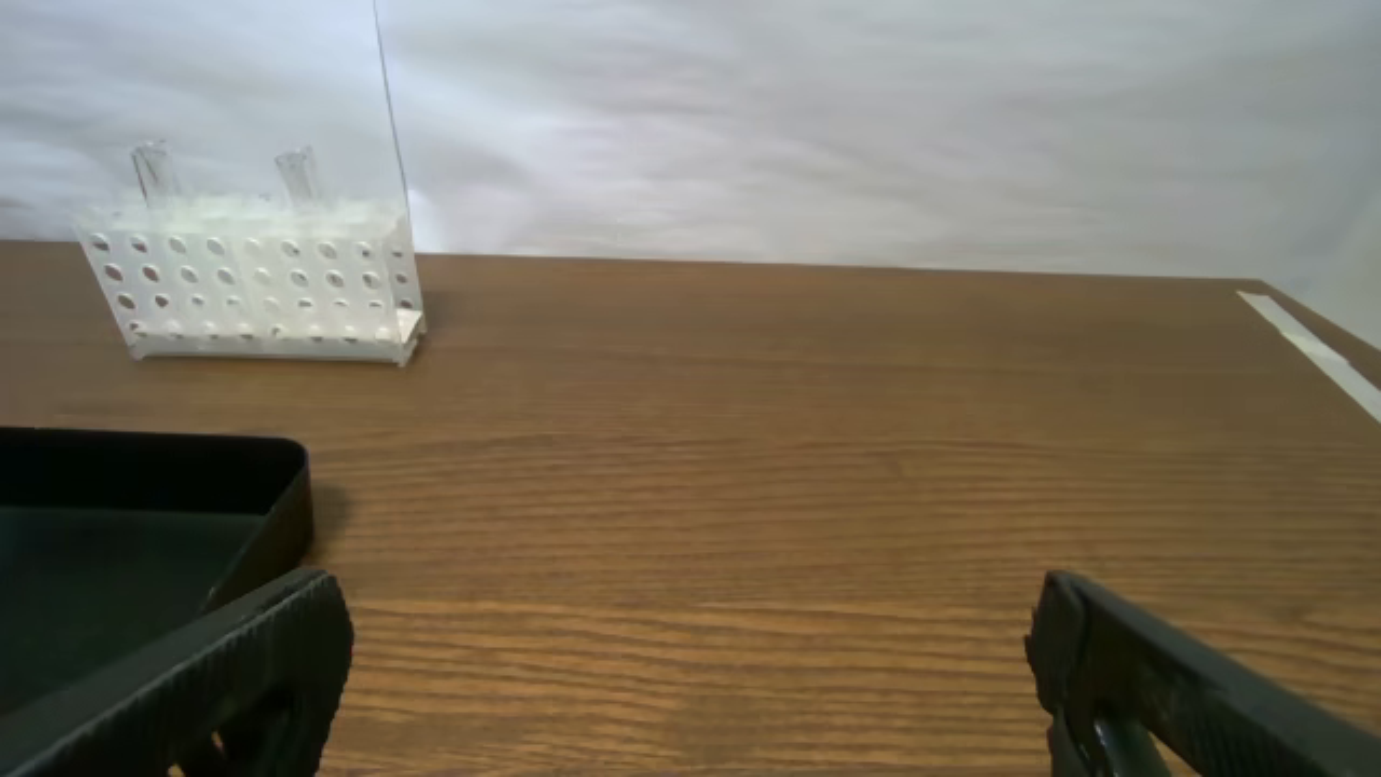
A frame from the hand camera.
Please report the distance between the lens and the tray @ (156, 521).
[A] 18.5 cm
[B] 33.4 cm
B
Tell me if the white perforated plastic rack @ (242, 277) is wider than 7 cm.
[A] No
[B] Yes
B
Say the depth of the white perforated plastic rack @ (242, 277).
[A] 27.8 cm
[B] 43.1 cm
B
